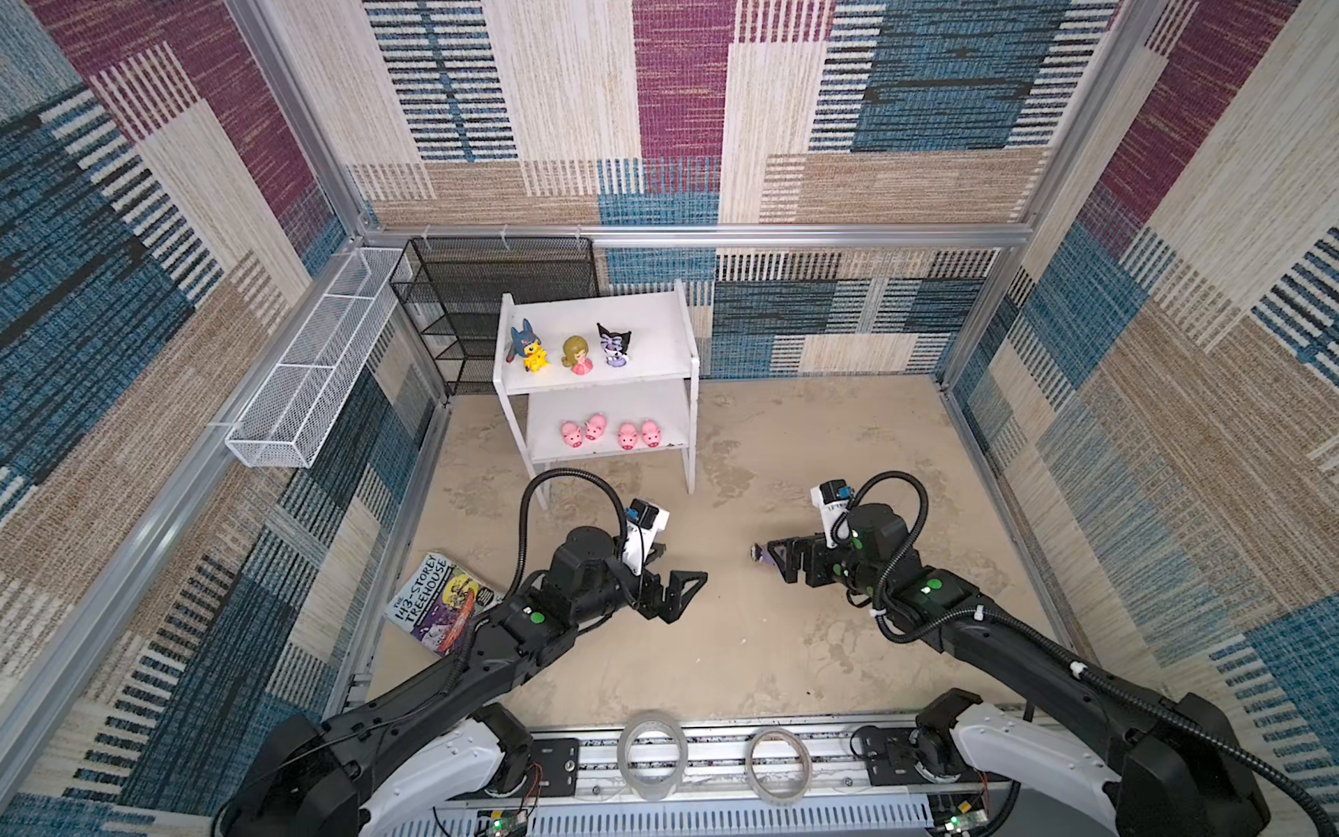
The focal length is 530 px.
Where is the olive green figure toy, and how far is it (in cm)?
(575, 347), 75.2 cm
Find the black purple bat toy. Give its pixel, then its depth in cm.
(614, 344), 74.6 cm
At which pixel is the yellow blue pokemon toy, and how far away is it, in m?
(526, 345), 0.750 m
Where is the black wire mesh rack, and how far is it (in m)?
(455, 289), 1.064 m
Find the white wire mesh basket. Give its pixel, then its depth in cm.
(286, 421), 71.7 cm
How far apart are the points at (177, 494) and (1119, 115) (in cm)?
132.8
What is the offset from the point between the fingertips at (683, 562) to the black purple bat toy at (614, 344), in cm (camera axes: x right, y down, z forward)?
-9.8, -31.5, -3.3
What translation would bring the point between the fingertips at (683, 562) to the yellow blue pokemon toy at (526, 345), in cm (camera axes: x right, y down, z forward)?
-22.4, -31.5, -2.9
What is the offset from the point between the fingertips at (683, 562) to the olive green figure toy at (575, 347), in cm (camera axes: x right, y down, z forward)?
-15.5, -31.2, -2.7
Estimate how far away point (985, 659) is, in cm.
54.4
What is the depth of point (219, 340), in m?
0.667
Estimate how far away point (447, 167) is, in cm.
87.4
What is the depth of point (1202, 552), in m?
0.667
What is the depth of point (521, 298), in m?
0.890
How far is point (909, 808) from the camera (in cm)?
71.9
